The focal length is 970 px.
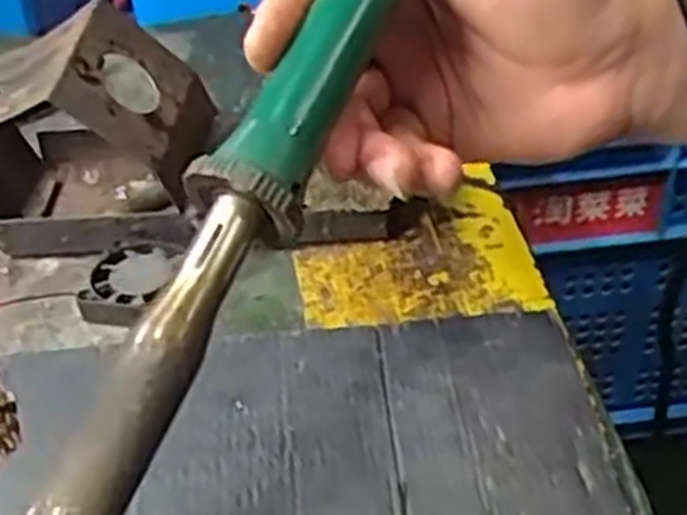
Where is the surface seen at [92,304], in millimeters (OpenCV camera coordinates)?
(-94, 18, 362)

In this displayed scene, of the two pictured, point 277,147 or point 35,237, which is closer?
point 277,147

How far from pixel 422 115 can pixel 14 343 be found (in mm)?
175

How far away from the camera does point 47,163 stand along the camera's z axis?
1.467ft

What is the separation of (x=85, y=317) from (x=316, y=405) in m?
0.106

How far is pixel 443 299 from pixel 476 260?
0.084 ft

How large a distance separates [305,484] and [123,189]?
0.187m

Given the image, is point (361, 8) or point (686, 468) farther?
point (686, 468)

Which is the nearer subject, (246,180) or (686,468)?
(246,180)

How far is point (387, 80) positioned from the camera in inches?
12.58

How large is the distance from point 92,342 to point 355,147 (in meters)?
0.142

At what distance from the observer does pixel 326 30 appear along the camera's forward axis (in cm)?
27.9

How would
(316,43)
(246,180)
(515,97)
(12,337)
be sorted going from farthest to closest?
1. (12,337)
2. (515,97)
3. (316,43)
4. (246,180)

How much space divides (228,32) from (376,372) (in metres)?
0.290

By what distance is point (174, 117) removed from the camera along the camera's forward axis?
0.390 m

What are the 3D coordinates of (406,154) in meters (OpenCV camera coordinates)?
(0.017, -0.028, 0.273)

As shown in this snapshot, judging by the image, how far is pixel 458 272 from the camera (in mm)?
376

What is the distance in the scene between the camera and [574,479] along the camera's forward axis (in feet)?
0.945

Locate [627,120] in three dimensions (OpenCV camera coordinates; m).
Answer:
(0.090, -0.043, 0.318)

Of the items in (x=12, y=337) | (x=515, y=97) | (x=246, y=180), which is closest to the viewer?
(x=246, y=180)

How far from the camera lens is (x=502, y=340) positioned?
0.339 m

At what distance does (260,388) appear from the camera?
0.327 m

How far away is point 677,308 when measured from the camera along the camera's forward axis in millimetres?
809
